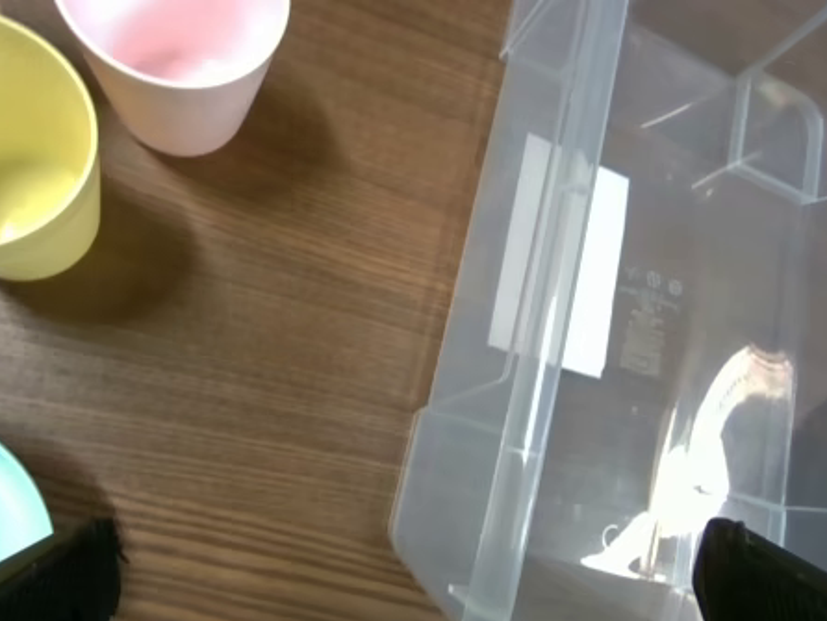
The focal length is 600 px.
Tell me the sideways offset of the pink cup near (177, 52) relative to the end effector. 108 millimetres to the left
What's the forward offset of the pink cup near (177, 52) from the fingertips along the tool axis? 235 millimetres
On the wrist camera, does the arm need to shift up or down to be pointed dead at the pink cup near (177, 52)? up
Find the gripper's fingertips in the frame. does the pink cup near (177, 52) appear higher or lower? higher
